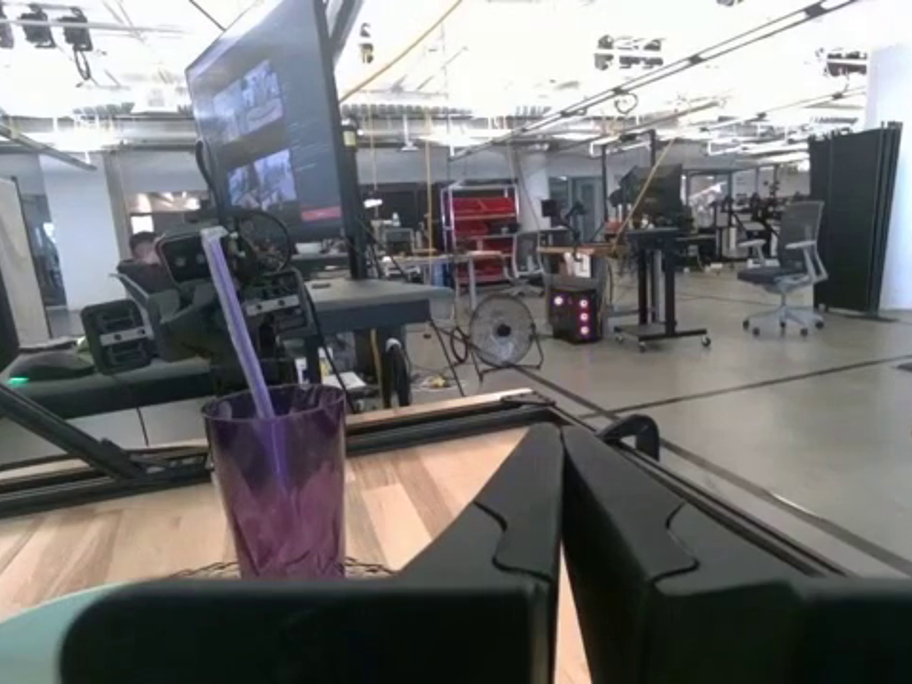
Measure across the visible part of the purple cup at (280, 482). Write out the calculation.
Real span: about 7.6 cm
Opposite edges: (217, 482), (344, 482)
Span in the image = 344 - 217 = 127 px
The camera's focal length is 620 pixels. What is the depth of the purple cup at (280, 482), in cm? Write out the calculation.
Distance = focal length * real span / span in the image = 620 * 7.6 / 127 = 37.1 cm
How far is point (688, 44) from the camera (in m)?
5.934
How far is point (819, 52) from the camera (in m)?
5.970
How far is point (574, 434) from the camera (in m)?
0.103
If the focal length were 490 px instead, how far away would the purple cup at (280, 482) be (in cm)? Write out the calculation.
Distance = focal length * real span / span in the image = 490 * 7.6 / 127 = 29.3 cm
